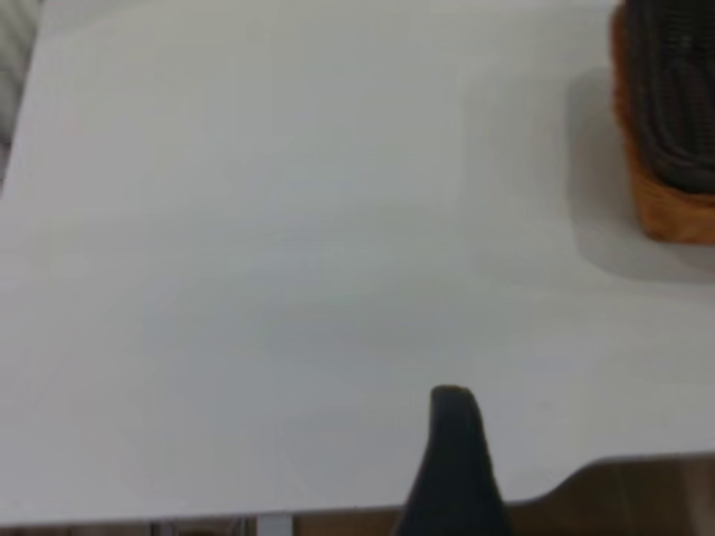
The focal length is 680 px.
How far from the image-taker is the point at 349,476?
0.465m

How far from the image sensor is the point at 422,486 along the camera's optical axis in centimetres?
9.2

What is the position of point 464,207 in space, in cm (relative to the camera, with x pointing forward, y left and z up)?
(55.6, -8.1, 5.6)

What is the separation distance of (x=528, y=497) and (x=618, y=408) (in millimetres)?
91

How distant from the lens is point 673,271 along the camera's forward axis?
1.723 ft

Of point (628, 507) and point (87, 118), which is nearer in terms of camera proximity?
point (87, 118)

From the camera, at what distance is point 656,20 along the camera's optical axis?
1.663 feet

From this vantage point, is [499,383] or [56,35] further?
[56,35]

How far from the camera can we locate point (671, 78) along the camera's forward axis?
55.1 cm

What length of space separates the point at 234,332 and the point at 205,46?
0.956 ft

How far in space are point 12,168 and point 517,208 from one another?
42.5cm

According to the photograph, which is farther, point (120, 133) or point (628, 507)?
point (628, 507)

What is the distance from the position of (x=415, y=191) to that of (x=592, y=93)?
0.186 metres

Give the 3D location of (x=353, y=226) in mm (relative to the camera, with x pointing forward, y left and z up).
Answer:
(552, 9, 41)

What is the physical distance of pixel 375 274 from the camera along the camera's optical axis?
532 millimetres

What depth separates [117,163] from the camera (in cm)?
58.6

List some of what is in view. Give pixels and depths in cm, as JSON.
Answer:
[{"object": "brown basket", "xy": [671, 208], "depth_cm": 45.7}]

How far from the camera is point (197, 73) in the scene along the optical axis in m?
0.627
